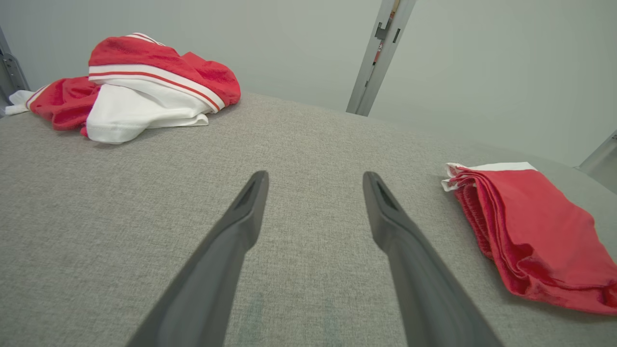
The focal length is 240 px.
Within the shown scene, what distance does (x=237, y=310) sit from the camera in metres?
0.15

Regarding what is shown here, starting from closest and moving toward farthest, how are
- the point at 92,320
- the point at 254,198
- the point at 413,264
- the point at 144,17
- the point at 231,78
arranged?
the point at 413,264 < the point at 254,198 < the point at 92,320 < the point at 231,78 < the point at 144,17

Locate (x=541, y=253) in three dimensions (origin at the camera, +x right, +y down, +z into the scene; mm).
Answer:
(195, 73, 187)

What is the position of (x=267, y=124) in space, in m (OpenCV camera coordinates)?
(-0.056, -0.056, 0.318)

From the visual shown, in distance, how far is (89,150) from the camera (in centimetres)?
21.8

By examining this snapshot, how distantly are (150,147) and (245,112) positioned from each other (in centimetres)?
13.7

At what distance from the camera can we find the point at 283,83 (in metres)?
0.68

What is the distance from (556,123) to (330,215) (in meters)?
1.02

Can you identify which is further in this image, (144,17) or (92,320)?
(144,17)

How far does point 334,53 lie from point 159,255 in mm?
626

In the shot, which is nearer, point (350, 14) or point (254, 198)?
point (254, 198)

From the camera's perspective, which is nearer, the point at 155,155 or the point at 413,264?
the point at 413,264

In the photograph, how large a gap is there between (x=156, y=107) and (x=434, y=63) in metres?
0.70

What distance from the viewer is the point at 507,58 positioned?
2.120ft

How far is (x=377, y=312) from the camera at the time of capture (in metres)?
0.16

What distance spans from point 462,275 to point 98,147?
35.9cm

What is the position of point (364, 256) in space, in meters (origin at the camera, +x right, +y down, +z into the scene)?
(0.045, 0.075, 0.193)

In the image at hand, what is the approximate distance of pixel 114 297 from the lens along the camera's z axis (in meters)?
0.14

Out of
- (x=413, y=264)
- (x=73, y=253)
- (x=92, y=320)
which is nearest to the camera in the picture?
(x=413, y=264)

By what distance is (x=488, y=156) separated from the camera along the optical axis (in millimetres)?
410

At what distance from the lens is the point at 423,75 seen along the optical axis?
2.216ft

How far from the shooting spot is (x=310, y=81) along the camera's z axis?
679mm

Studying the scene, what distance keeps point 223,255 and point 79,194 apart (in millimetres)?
195
